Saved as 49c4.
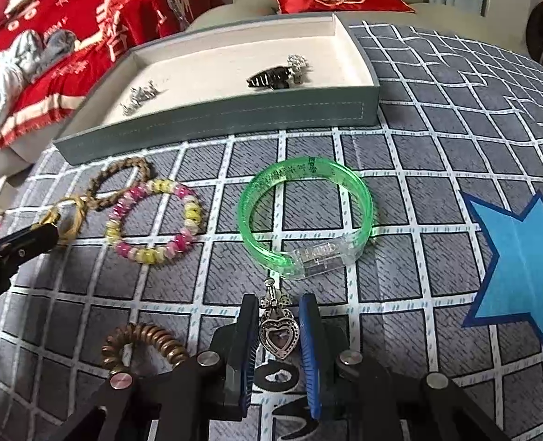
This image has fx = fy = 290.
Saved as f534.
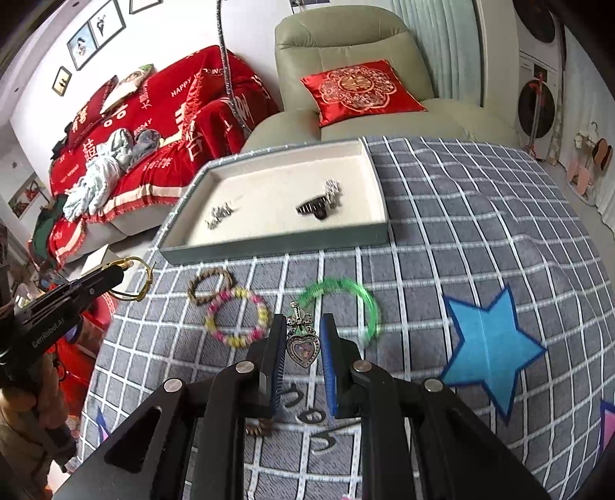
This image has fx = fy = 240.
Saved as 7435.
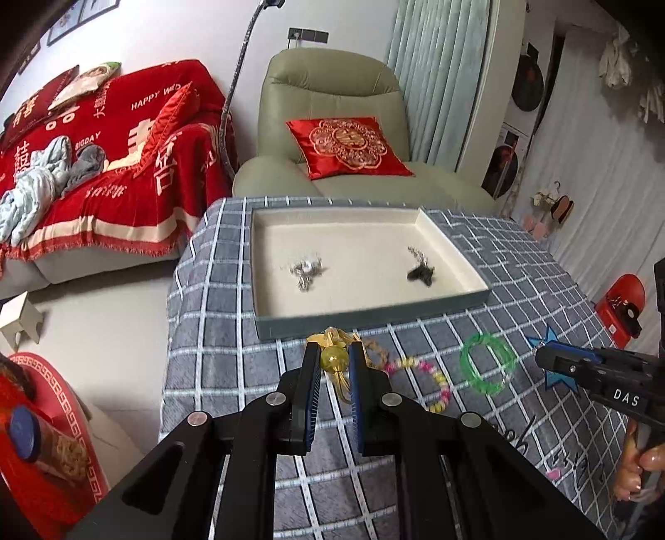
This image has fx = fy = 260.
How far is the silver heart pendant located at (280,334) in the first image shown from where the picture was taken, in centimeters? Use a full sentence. The silver heart pendant located at (280,334) in the first image shown appears at a camera distance of 12.3 cm.
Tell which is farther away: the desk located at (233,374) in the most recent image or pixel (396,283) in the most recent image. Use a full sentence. Of the desk located at (233,374) in the most recent image and pixel (396,283) in the most recent image, the one farther from the camera is pixel (396,283) in the most recent image.
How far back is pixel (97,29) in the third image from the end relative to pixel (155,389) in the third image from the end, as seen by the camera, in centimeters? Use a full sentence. How much farther pixel (97,29) in the third image from the end is than pixel (155,389) in the third image from the end from the camera: 95.7 cm.
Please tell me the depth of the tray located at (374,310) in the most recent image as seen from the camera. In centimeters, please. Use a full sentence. The tray located at (374,310) in the most recent image sits 24.4 cm from the camera.
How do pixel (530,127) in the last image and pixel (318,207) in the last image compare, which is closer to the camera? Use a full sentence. Comparing pixel (530,127) in the last image with pixel (318,207) in the last image, the nearer to the camera is pixel (318,207) in the last image.
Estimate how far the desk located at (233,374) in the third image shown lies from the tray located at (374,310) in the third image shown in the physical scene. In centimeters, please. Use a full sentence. Between the tray located at (374,310) in the third image shown and the desk located at (233,374) in the third image shown, the distance is 14.6 cm.
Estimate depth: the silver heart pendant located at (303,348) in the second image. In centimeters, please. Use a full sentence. The silver heart pendant located at (303,348) in the second image sits 12.1 cm from the camera.
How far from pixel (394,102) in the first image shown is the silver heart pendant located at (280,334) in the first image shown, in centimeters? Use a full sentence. distance from the silver heart pendant located at (280,334) in the first image shown to pixel (394,102) in the first image shown is roughly 20.9 cm
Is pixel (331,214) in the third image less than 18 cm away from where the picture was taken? no
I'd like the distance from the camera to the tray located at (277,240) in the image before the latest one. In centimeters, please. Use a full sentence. The camera depth at the tray located at (277,240) in the image before the latest one is 25.1 cm.
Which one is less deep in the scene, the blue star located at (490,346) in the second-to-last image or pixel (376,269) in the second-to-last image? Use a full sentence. Between the blue star located at (490,346) in the second-to-last image and pixel (376,269) in the second-to-last image, the one more in the foreground is the blue star located at (490,346) in the second-to-last image.
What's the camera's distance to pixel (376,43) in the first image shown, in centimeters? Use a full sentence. Pixel (376,43) in the first image shown appears at a camera distance of 30.0 cm.
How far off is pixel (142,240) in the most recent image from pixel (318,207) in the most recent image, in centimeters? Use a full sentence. Pixel (142,240) in the most recent image lies at a distance from pixel (318,207) in the most recent image of about 72.8 cm.
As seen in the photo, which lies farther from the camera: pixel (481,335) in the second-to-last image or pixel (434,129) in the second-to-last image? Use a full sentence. In terms of distance to the camera, between pixel (481,335) in the second-to-last image and pixel (434,129) in the second-to-last image the larger belongs to pixel (434,129) in the second-to-last image.
